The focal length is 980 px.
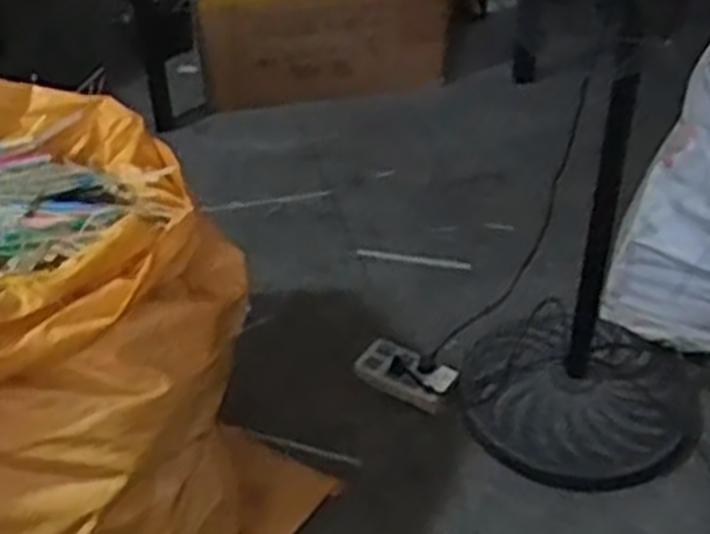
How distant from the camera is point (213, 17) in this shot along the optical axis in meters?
2.143

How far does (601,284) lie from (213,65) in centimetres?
102.6

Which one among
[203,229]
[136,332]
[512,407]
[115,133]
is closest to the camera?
[136,332]

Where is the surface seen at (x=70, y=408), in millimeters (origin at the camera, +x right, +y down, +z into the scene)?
(-347, 172, 1190)

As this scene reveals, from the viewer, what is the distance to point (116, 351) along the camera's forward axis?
1.212 m

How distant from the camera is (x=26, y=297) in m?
1.170

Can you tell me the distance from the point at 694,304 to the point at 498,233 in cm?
48.4

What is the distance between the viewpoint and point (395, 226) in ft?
7.026

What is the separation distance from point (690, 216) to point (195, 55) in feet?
4.079

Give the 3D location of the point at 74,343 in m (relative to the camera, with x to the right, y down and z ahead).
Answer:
(-0.342, 0.094, 1.186)

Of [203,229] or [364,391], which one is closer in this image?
[203,229]

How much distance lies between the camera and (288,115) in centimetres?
215.5

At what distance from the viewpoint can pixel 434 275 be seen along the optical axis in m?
2.090

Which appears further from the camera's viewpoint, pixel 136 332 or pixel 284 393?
pixel 284 393

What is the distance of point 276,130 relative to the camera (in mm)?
2178

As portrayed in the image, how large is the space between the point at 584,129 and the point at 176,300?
0.656 metres

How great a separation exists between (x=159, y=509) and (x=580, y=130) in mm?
823

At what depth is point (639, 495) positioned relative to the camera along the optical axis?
5.411ft

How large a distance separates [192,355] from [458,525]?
553 millimetres

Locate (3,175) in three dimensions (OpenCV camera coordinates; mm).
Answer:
(-503, -130, 1380)

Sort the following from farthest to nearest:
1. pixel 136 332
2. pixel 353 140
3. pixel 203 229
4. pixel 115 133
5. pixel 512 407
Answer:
pixel 353 140, pixel 512 407, pixel 115 133, pixel 203 229, pixel 136 332

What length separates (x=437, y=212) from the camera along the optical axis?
219.2 cm

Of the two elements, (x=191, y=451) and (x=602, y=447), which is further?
(x=602, y=447)
